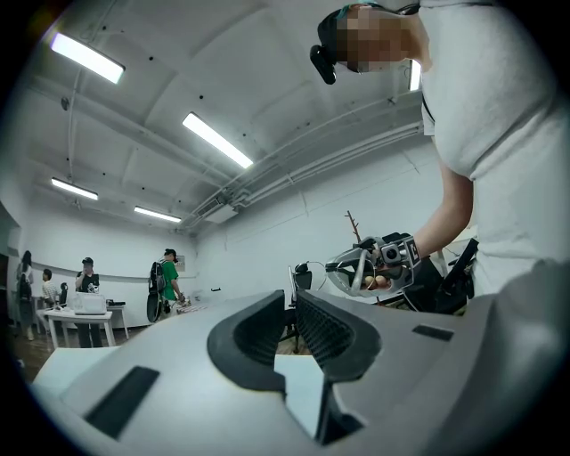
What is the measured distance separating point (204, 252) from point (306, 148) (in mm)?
4432

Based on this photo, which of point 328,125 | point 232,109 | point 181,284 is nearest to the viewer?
point 232,109

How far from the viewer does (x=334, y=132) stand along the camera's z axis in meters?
2.393

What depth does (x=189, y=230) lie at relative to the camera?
13.848 ft

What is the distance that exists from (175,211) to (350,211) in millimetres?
4674

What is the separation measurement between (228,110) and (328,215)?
9.083 ft

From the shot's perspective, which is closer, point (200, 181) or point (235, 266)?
point (200, 181)

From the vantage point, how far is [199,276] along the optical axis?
400.2cm

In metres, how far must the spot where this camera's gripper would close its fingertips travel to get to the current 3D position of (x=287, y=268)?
2.884

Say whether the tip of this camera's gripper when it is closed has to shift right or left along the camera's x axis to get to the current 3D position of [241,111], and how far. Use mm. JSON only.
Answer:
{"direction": "left", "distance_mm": 819}

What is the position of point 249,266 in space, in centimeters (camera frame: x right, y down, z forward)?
(-94.6, 103.7, 326.3)

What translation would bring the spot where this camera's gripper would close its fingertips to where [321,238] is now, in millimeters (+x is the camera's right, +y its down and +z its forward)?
(705, 202, 2602)

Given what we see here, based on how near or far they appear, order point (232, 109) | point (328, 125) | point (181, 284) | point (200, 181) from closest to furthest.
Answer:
point (232, 109)
point (328, 125)
point (200, 181)
point (181, 284)

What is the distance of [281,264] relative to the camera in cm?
292.4

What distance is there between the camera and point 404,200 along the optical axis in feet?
7.030

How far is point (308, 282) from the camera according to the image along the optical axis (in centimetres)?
200.6

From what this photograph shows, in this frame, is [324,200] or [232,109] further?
[324,200]

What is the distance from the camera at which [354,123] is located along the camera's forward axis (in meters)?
2.230

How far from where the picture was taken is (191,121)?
1.190m

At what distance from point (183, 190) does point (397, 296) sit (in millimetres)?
5179

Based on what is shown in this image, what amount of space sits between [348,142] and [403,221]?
208.1 centimetres

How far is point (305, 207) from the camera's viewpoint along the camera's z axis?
303.8cm

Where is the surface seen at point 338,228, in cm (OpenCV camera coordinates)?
(103.9, 5.2, 261.3)

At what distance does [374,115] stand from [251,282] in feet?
15.634

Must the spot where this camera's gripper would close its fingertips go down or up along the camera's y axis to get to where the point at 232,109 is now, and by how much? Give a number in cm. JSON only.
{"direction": "up", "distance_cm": 208.7}

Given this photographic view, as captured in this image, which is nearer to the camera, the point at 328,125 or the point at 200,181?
the point at 328,125

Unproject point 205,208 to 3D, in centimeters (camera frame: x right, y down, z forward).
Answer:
(-212.4, -44.2, 317.0)
